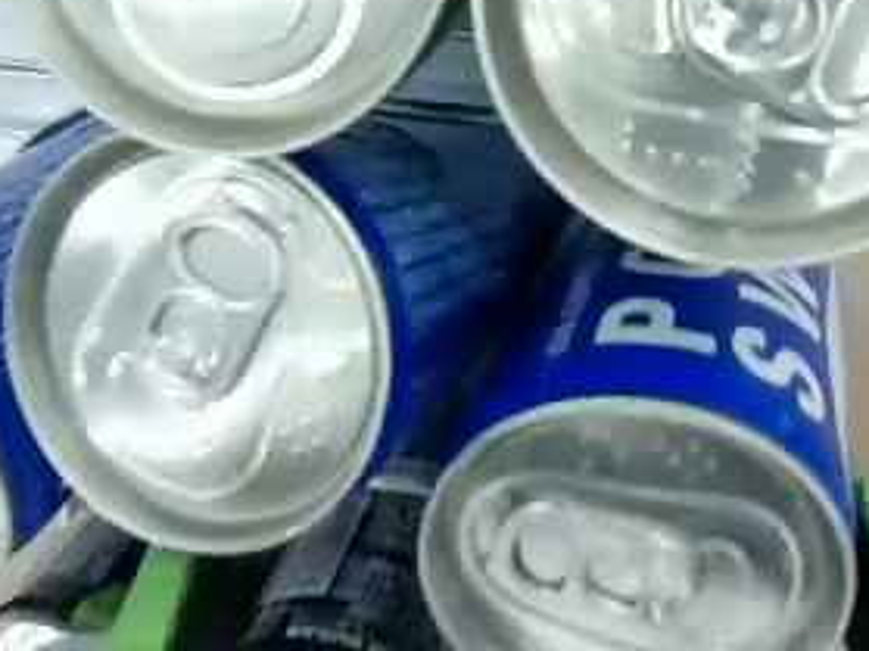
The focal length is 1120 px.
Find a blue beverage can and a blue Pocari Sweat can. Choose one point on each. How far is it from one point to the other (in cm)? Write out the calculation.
Blue beverage can: pixel (636, 543), depth ~ 12.8 cm
Blue Pocari Sweat can: pixel (235, 325), depth ~ 13.0 cm
Offset across the image ~ 5.4 cm
Depth offset = 13.0 - 12.8 = 0.2 cm
Straight-line distance = sqrt(offset across the image**2 + depth offset**2) = sqrt(5.4**2 + 0.2**2) = 5.4 cm
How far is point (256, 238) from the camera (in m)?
0.128
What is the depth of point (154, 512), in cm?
13.2
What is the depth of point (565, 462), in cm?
12.9
